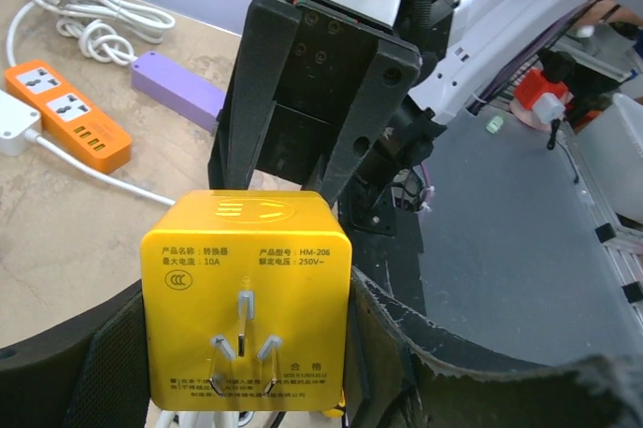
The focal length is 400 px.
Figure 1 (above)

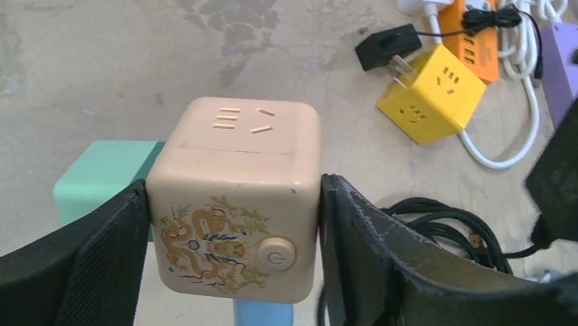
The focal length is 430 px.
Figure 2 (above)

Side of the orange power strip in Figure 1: left.
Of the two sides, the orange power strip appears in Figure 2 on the right.
